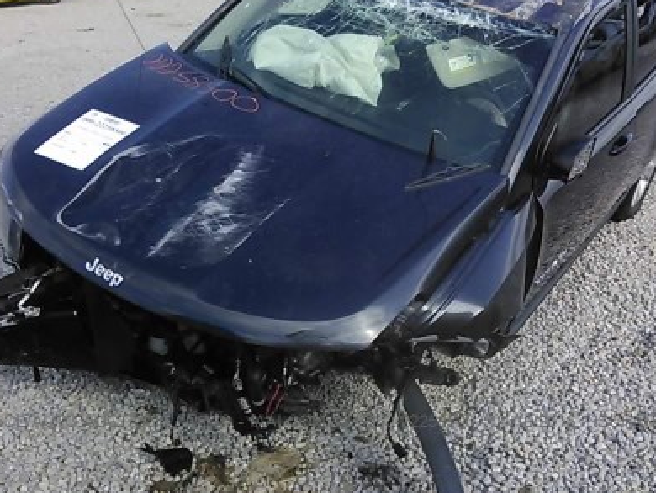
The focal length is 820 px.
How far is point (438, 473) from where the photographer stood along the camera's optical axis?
8.92 ft

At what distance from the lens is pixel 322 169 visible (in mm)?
2968

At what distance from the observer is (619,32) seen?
380 centimetres

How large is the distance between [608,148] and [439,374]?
1596 mm

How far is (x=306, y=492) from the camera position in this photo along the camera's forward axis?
9.52ft

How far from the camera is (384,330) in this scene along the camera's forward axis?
2.48 metres

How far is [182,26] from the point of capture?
47.8 feet

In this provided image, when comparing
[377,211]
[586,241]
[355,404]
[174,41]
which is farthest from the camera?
[174,41]

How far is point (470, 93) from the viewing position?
329 centimetres

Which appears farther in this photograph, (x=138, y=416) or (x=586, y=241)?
(x=586, y=241)

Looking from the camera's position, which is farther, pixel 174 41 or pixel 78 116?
pixel 174 41

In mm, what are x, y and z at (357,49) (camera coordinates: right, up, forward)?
(129, 859, 3538)

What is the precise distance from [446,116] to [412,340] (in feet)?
3.45

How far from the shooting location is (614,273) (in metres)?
4.69

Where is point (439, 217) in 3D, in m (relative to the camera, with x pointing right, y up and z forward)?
(0.38, 0.10, 2.75)

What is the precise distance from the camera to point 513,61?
333cm

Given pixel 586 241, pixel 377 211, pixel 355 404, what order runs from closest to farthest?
pixel 377 211 → pixel 355 404 → pixel 586 241

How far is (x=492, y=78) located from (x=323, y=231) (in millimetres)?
1121

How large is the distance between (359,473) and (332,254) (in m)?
0.89

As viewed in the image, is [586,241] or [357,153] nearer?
[357,153]

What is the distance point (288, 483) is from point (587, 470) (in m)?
1.11

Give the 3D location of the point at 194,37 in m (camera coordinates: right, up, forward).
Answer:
(-0.67, 1.04, 4.08)

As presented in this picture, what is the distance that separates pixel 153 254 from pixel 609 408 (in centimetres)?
201
